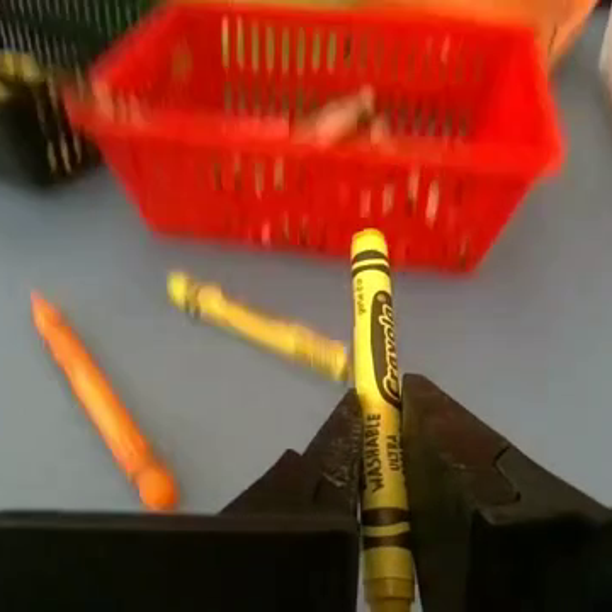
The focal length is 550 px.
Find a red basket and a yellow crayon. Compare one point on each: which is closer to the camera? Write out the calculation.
Red basket: at (225, 68), depth ≈ 25.4 cm
Yellow crayon: at (383, 515), depth ≈ 8.1 cm
Compare the depths: 8.1 < 25.4
Closer to the camera: yellow crayon
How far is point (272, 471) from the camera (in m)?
0.069
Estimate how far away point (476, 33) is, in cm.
22.7
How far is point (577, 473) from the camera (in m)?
0.151
